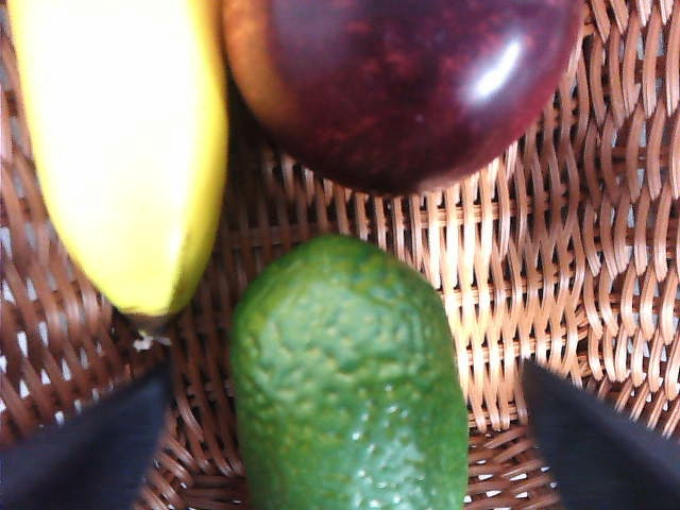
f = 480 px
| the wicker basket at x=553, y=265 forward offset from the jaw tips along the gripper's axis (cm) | 3.7 |
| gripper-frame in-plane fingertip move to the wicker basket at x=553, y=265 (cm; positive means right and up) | 6.4, 1.5 |
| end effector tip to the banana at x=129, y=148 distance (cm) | 7.3 |
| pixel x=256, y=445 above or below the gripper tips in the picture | below |
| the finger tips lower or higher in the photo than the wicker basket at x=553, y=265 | lower |
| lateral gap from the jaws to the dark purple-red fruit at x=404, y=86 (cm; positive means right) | 0.8 |
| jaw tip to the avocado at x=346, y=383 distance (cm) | 3.2 |
